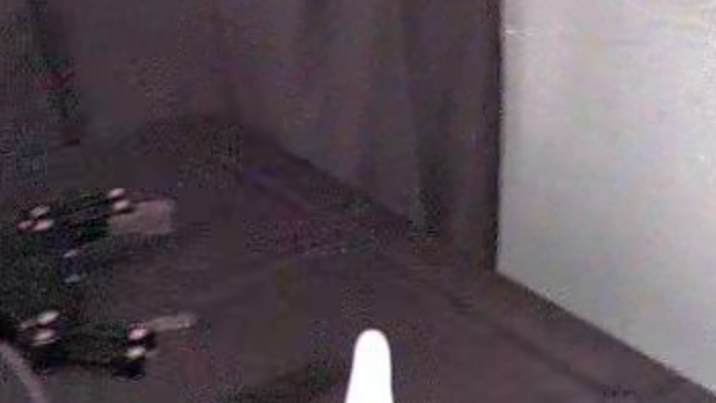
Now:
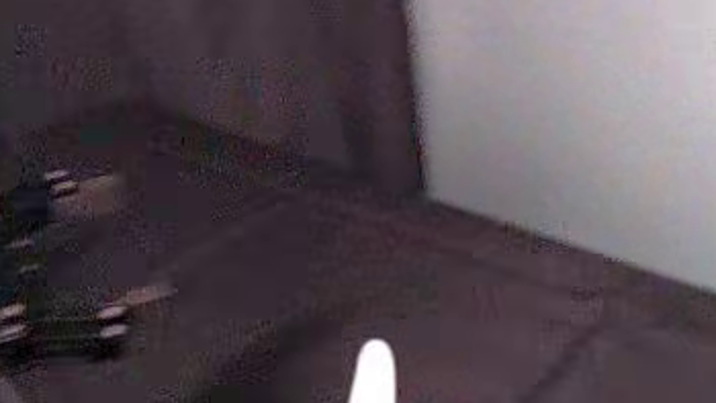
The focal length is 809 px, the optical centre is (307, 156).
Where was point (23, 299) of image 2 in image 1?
[62, 308]
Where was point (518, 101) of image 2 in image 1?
[601, 173]
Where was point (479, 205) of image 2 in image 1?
[547, 269]
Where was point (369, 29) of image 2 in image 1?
[460, 79]
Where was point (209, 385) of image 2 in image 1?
out of view
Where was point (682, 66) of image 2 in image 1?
out of view
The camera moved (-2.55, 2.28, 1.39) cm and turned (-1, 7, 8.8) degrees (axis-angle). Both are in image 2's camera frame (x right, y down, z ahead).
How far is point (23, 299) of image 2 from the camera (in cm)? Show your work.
Same point in image 1: (62, 308)
Lens distortion: small
Corrected for the turn = (62, 308) rotated by (1, -7, -8.8) degrees = (-22, 345)
Shift in y = 345 - 299 = 46 px
Pixels from centre = 345 - 156 = 189 px
Depth = (focal length * move down - pixels from centre * move ahead) / shift = (809 * 2.28 - 189 * 1.39) / 46 = (1844.52 - 262.71) / 46 = 1581.81 / 46 = 34.4 cm
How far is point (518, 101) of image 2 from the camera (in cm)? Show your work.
Same point in image 1: (601, 173)
Lens distortion: small
Corrected for the turn = (601, 173) rotated by (1, -7, -8.8) degrees = (492, 122)
Shift in x = 492 - 518 = -26 px
Pixels from centre = 492 - 307 = 185 px
Depth = (focal length * move right - pixels from centre * move ahead) / shift = (809 * (-2.55) - 185 * 1.39) / (-26) = (-2062.95 - 257.15) / (-26) = -2320.1 / (-26) = 89.2 cm
